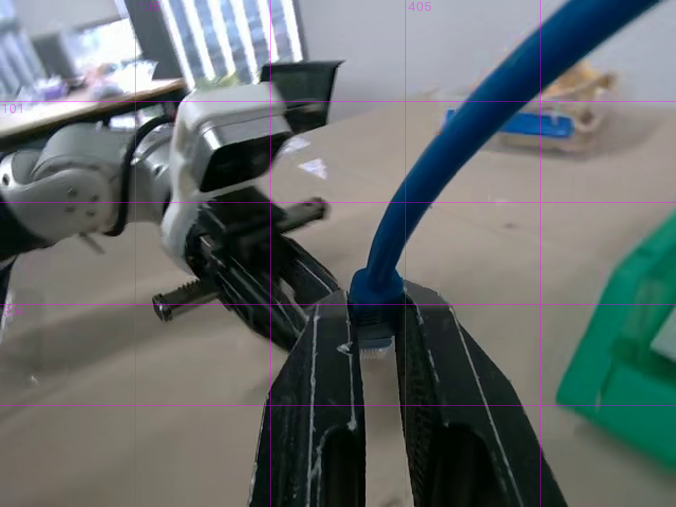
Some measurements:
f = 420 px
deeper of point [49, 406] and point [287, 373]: point [49, 406]
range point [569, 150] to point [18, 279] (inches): 24
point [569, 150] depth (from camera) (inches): 18
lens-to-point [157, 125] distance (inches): 11
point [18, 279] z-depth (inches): 17
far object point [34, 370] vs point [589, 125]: point [589, 125]
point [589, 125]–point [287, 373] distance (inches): 20
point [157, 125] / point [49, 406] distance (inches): 8
